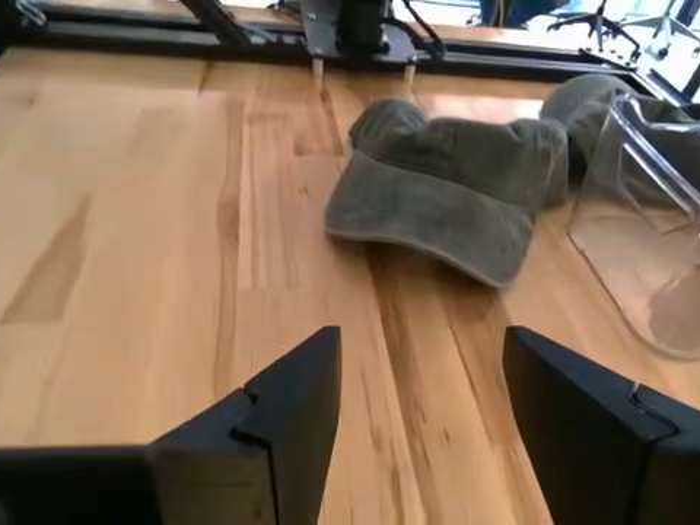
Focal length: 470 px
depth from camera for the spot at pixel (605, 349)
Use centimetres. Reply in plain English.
In camera coordinates, the spot at pixel (605, 349) has a depth of 29.3 cm.

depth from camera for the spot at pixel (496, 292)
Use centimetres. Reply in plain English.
In camera coordinates, the spot at pixel (496, 292) has a depth of 32.2 cm.

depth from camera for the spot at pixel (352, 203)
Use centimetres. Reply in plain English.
In camera coordinates, the spot at pixel (352, 203) has a depth of 33.1 cm.

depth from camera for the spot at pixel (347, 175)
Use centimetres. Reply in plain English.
In camera coordinates, the spot at pixel (347, 175) has a depth of 35.5 cm.

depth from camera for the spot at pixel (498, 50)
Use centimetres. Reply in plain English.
In camera coordinates, the spot at pixel (498, 50) has a depth of 61.7 cm.

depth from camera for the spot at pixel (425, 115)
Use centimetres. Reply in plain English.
In camera coordinates, the spot at pixel (425, 115) has a depth of 38.3 cm.

